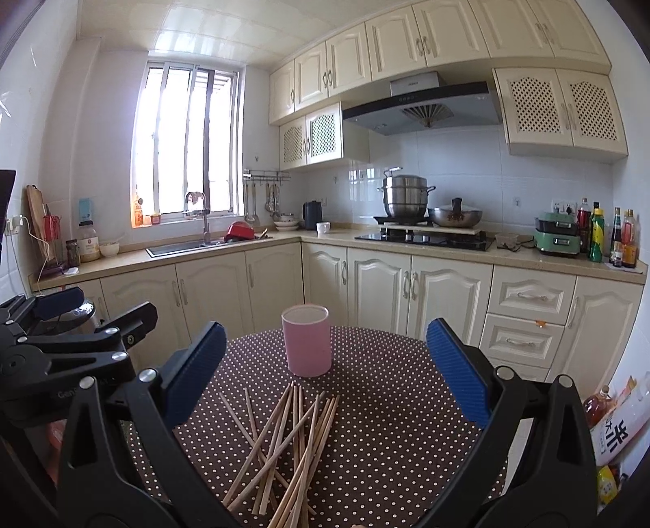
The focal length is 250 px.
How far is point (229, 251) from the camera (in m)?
1.34
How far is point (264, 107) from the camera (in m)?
1.98
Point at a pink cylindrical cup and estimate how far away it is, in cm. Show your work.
Location: (305, 340)
Edges: (284, 343), (330, 338)
Span in the image = √((330 - 284)² + (343 - 338)²) = 46 px
Physical span ≈ 7.7 cm
Depth = focal length · physical span / span in the image = 250 · 7.7 / 46 = 41.8 cm
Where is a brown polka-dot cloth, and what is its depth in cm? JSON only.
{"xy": [386, 406], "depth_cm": 30.9}
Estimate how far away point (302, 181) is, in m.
2.38
